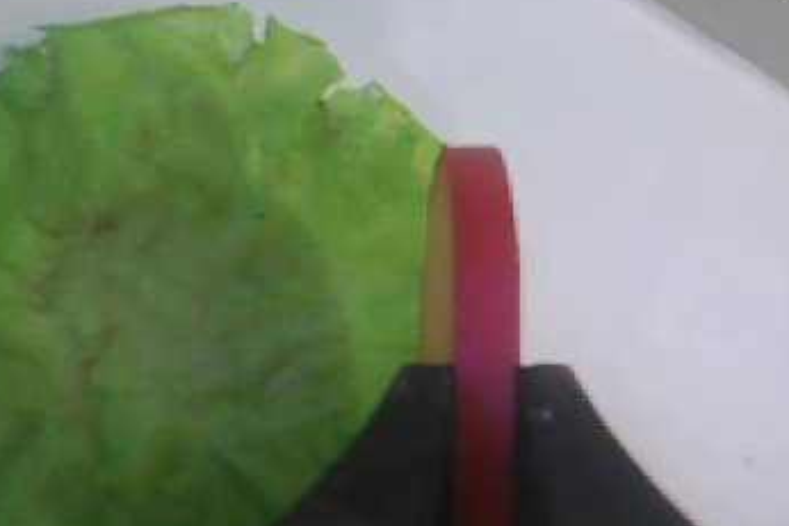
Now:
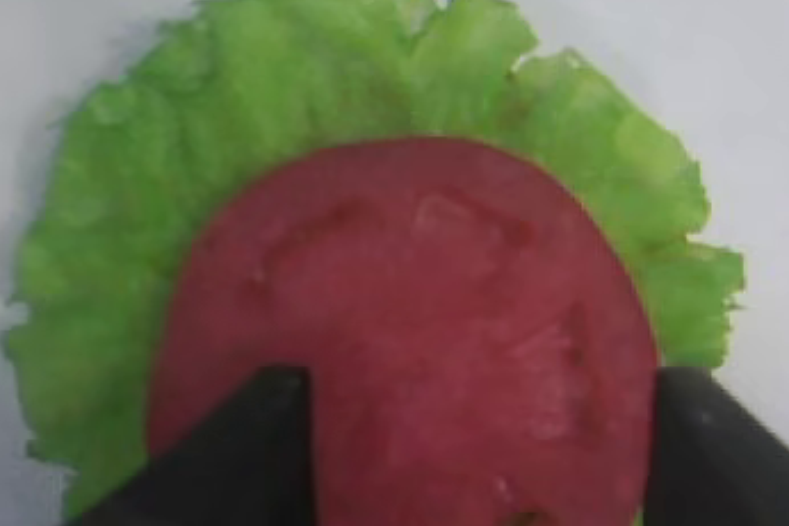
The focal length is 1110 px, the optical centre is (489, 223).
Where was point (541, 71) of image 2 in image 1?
[348, 100]
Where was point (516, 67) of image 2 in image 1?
[326, 95]
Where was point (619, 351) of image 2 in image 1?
moved
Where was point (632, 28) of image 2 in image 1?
[435, 68]
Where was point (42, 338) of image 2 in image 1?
out of view
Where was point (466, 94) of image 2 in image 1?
[281, 117]
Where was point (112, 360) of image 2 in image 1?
out of view
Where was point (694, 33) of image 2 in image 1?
[489, 73]
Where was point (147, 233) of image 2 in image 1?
out of view
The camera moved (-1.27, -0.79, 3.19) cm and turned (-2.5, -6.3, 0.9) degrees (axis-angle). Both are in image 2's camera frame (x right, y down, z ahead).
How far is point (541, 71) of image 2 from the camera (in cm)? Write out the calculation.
In image 1: (348, 100)
Lens distortion: small
Corrected for the turn = (348, 100) rotated by (2.5, 6.3, -0.9) degrees = (468, 53)
Disparity in x = 468 - 541 = -73 px
Pixels from centre = 468 - 489 = -21 px
Depth = (focal length * move right - pixels from centre * move ahead) / disparity = (1110 * (-1.27) - (-21) * 3.19) / (-73) = (-1409.7 - (-66.99)) / (-73) = -1342.71 / (-73) = 18.4 cm
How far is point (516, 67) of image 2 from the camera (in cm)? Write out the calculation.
In image 1: (326, 95)
Lens distortion: small
Corrected for the turn = (326, 95) rotated by (2.5, 6.3, -0.9) degrees = (446, 49)
Disparity in x = 446 - 516 = -70 px
Pixels from centre = 446 - 489 = -43 px
Depth = (focal length * move right - pixels from centre * move ahead) / disparity = (1110 * (-1.27) - (-43) * 3.19) / (-70) = (-1409.7 - (-137.17)) / (-70) = -1272.53 / (-70) = 18.2 cm
